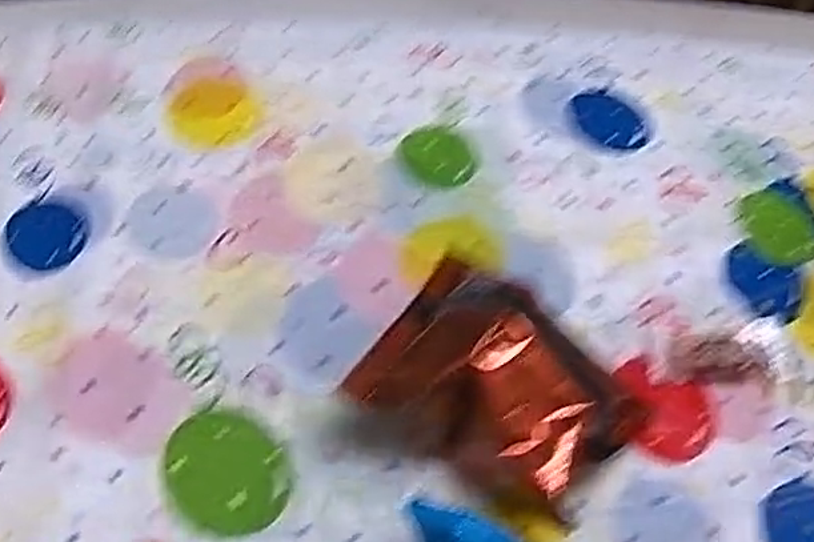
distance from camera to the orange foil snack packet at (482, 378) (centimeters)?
Roughly 32.4 centimetres.
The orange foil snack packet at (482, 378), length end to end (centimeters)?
Roughly 8.4 centimetres.
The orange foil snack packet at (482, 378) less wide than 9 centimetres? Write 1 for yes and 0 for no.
1
